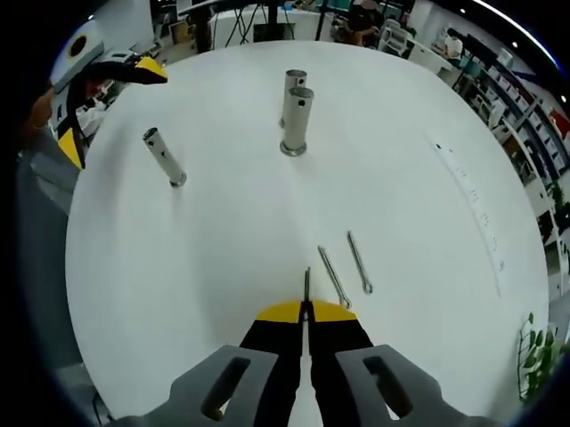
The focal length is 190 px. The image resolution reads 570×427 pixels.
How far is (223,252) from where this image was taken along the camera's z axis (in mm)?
135

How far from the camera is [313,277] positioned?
0.135 metres

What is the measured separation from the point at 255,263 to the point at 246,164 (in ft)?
0.304

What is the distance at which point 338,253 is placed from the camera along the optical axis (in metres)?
0.144

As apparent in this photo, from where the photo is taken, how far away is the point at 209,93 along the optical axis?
0.709 ft

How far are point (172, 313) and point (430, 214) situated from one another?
0.264 meters

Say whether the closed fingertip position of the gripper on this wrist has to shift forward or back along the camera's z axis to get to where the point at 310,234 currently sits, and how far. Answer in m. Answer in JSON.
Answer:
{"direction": "forward", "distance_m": 0.023}

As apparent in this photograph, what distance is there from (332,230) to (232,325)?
0.355 feet

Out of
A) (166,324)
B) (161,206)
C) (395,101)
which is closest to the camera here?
(166,324)

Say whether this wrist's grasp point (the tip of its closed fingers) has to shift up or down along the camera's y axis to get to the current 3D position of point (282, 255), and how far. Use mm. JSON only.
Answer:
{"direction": "up", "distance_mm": 33}

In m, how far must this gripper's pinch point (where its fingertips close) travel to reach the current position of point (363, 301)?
0.049

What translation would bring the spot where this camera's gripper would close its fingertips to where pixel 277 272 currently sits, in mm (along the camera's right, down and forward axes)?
(-18, -21, 8)

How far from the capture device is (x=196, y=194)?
15.2 cm

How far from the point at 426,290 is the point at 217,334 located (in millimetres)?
183

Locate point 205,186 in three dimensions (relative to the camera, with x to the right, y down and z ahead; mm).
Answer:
(-84, -28, 156)

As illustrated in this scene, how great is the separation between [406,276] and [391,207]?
67mm

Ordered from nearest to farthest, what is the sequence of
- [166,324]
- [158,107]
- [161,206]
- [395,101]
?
[166,324]
[161,206]
[158,107]
[395,101]

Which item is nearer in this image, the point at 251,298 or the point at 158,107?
the point at 251,298

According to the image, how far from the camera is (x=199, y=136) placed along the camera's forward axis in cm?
17.9

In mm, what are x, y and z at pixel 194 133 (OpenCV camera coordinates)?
(-120, -97, 181)

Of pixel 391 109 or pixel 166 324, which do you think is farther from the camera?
pixel 391 109

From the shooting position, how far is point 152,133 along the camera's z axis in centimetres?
9.5

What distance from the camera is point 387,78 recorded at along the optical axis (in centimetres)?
30.6

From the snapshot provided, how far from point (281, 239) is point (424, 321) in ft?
0.503

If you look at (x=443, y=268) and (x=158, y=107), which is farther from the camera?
(x=158, y=107)

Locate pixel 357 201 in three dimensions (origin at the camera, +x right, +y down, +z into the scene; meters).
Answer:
(0.055, -0.014, 0.164)

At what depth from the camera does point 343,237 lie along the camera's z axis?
150 mm
